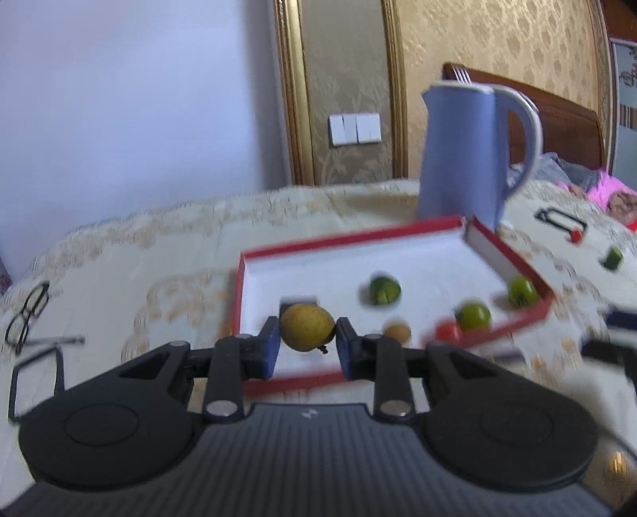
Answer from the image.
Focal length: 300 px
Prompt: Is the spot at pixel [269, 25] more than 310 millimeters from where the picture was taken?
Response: yes

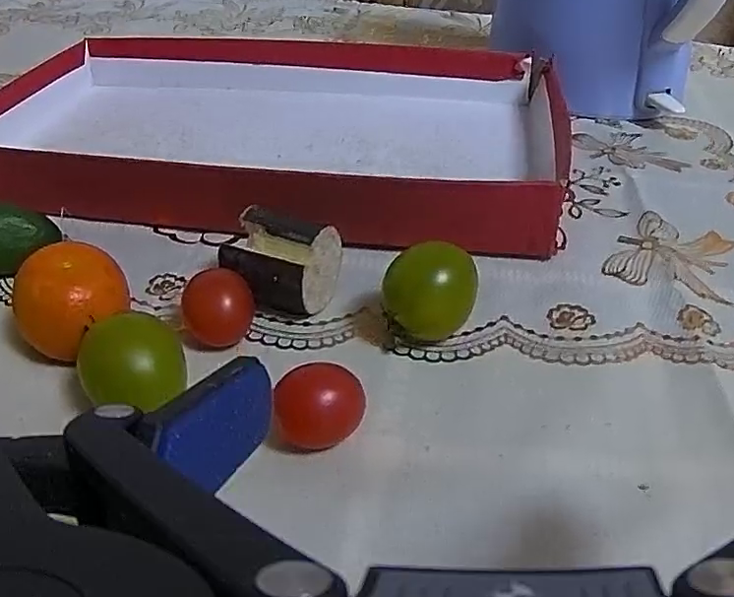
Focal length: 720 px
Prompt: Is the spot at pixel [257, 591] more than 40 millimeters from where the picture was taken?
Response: yes

